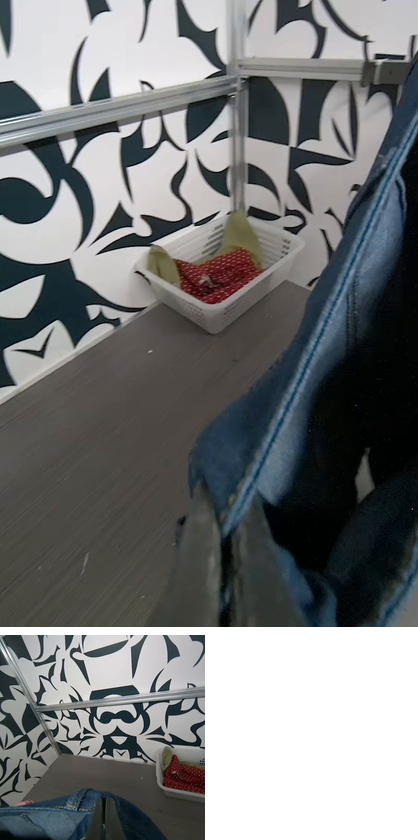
[request] Which is farther out, the red polka-dot skirt at (192,776) or the spot at (118,755)?
a) the spot at (118,755) b) the red polka-dot skirt at (192,776)
[reply] a) the spot at (118,755)
[request] which one closer to camera, the spot at (168,797) or the spot at (29,696)?
a) the spot at (29,696) b) the spot at (168,797)
[reply] b) the spot at (168,797)
[request] Is the spot at (170,661) nearer the camera than the spot at (0,770), or is it the reverse?
a) the spot at (0,770) b) the spot at (170,661)
[reply] b) the spot at (170,661)
[request] Can you tell how far the spot at (31,739) is from the camera?
a) 1.549 metres b) 0.870 metres
[reply] b) 0.870 metres
[request] If you stretched a string from the red polka-dot skirt at (192,776) straight to the spot at (31,739), how long would it be?
a) 1.027 metres b) 1.698 metres
[reply] a) 1.027 metres
[request] Distance from the spot at (168,797) to the spot at (29,696)?
a) 0.235 metres b) 1.016 metres c) 0.489 metres
[reply] b) 1.016 metres
[request] At what distance from the camera does the spot at (15,698) appear?
a) 1.870 metres b) 1.188 metres c) 0.754 metres
[reply] c) 0.754 metres
